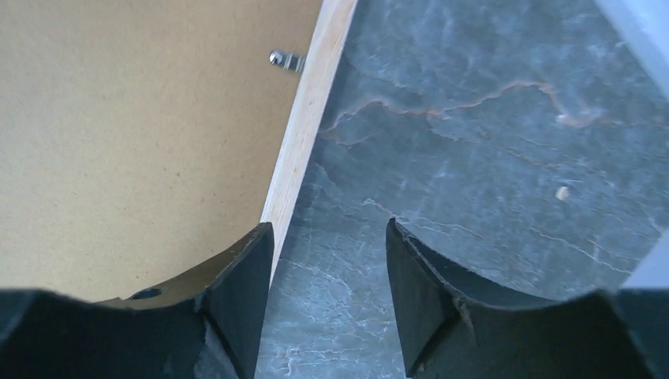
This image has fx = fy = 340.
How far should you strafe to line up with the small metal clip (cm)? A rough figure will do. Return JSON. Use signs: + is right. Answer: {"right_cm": -2}
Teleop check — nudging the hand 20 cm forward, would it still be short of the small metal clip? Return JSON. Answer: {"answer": false}
